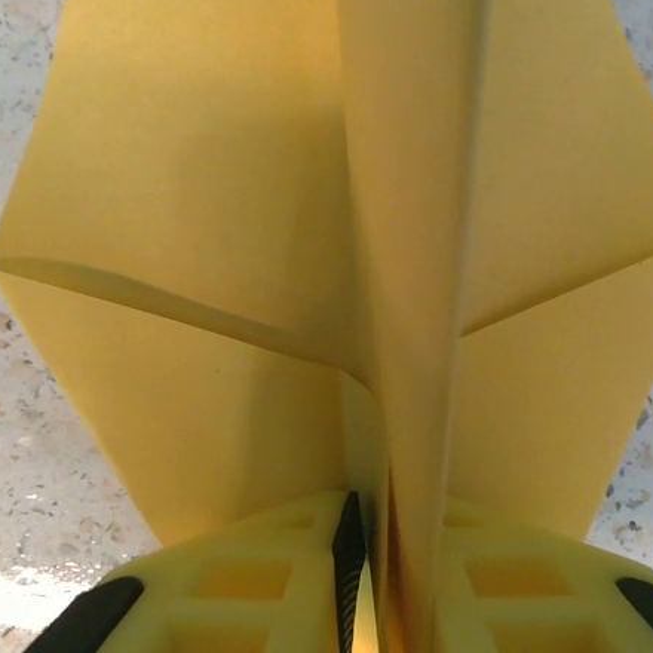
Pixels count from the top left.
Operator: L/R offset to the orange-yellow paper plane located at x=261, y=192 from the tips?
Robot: 17mm to the left.
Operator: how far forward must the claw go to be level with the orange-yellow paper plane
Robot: 15mm.
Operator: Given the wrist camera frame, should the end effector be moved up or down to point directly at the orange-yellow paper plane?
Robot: Up.
